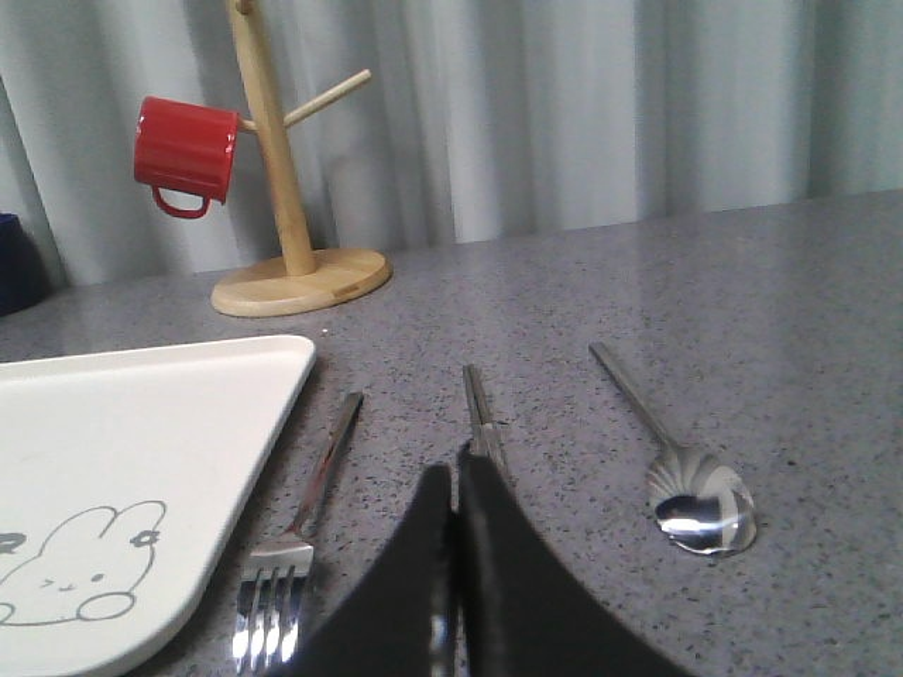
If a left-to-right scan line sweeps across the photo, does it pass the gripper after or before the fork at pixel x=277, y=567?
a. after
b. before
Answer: a
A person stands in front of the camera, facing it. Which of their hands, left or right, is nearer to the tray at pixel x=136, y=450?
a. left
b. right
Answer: b
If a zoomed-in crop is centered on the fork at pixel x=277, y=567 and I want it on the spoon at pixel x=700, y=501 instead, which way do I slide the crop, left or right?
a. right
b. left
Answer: a
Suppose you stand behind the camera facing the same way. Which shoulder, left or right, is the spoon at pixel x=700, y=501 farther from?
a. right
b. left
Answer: b
